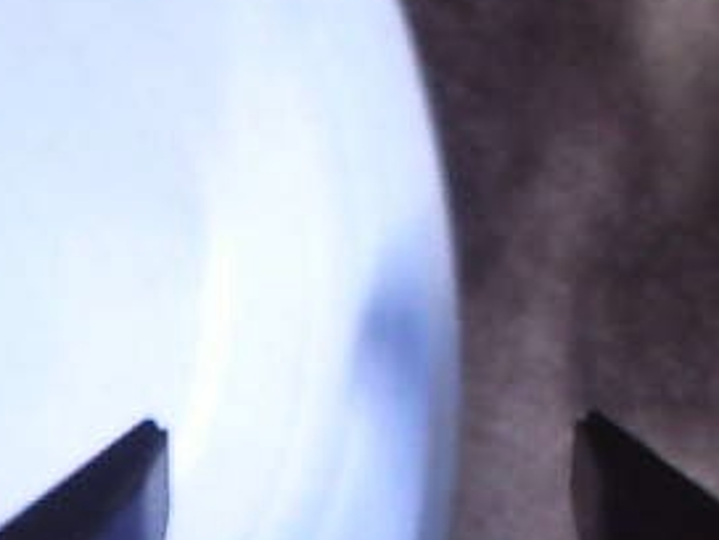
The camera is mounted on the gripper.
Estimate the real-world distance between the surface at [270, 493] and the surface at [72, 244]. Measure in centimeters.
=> 4.2
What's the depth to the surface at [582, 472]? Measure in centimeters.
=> 11.4
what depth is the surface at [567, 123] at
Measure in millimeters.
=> 127
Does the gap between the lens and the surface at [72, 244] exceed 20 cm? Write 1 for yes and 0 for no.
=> 0
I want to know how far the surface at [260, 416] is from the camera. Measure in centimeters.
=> 14.7
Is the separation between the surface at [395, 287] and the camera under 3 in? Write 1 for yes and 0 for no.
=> 0
